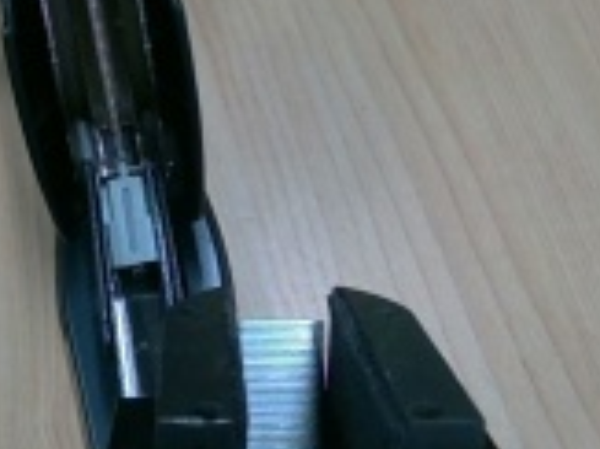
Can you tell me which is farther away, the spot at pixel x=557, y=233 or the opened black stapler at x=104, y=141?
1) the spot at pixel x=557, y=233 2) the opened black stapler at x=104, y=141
1)

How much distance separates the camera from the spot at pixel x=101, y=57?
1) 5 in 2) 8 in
2)

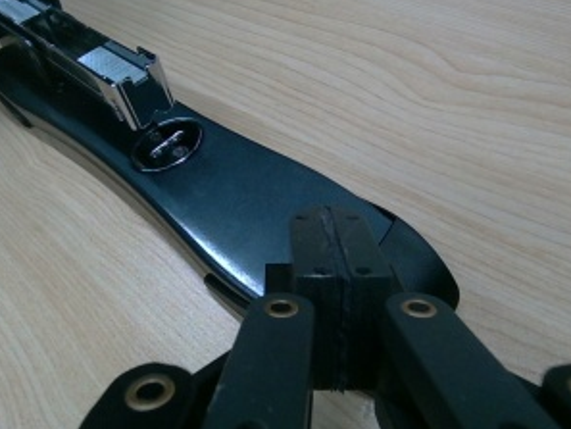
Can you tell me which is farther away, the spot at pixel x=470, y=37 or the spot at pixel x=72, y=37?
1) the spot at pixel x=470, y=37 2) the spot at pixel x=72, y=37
1)

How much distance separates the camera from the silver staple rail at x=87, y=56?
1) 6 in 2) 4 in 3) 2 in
1)

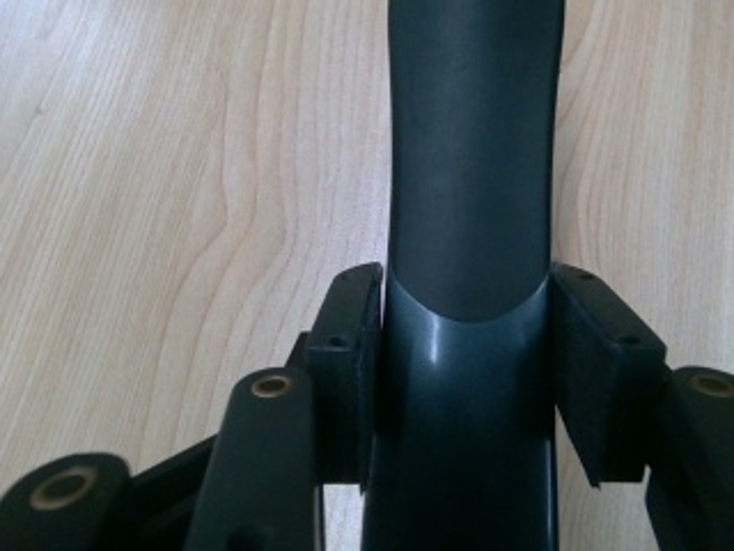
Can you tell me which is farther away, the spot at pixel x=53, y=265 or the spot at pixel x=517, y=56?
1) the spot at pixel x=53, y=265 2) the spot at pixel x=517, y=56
1)

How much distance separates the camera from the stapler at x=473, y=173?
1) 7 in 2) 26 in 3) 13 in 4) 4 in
4)

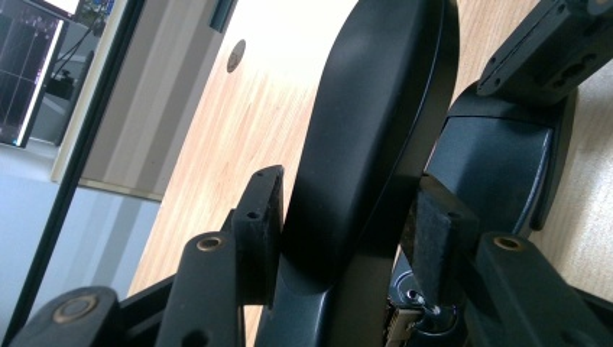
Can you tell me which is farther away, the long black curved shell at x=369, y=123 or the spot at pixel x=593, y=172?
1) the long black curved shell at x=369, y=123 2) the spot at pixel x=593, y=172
2)

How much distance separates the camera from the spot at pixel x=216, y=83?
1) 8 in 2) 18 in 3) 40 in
2)

